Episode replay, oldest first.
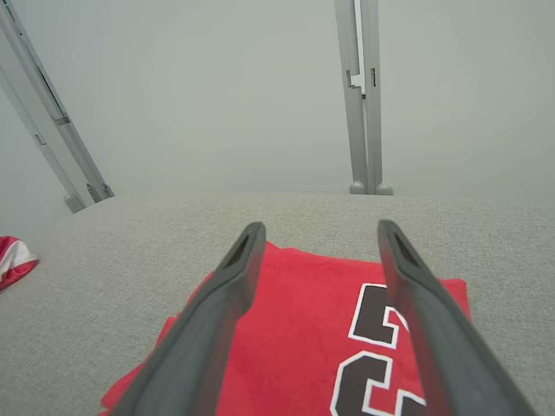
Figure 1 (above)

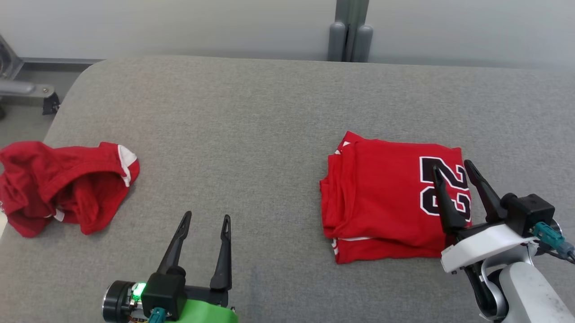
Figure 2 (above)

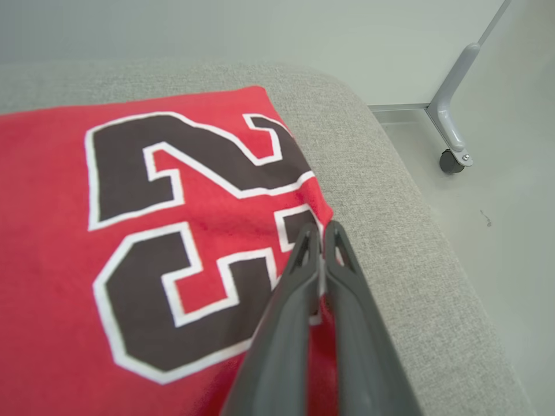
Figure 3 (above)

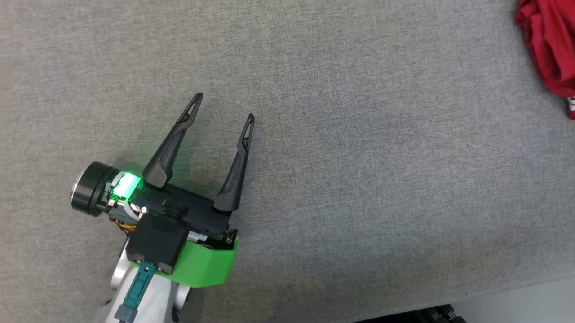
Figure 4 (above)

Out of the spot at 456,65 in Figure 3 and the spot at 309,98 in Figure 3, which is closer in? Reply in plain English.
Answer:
Of the spot at 456,65 in Figure 3 and the spot at 309,98 in Figure 3, the camera is closer to the spot at 309,98 in Figure 3.
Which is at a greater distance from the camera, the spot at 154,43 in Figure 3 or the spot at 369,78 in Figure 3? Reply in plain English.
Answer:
Of the spot at 154,43 in Figure 3 and the spot at 369,78 in Figure 3, the camera is farther from the spot at 369,78 in Figure 3.
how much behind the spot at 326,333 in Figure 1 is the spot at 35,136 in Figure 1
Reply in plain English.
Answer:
The spot at 35,136 in Figure 1 is more remote from the camera than the spot at 326,333 in Figure 1 by 84.3cm.
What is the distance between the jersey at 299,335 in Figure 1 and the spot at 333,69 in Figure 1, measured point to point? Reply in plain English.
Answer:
The 3D distance between the jersey at 299,335 in Figure 1 and the spot at 333,69 in Figure 1 comes to 58.1cm.
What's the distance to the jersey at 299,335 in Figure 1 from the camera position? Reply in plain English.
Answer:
The camera is separated from the jersey at 299,335 in Figure 1 by 18.7cm.
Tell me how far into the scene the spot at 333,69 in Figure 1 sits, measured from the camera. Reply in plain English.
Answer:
As far as I can tell, the spot at 333,69 in Figure 1 is 60.8cm from the camera.
